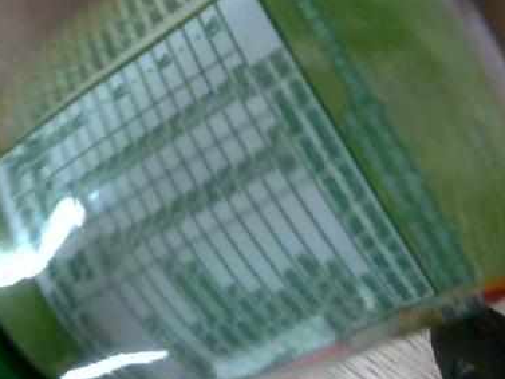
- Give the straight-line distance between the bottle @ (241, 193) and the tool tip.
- 45 mm.
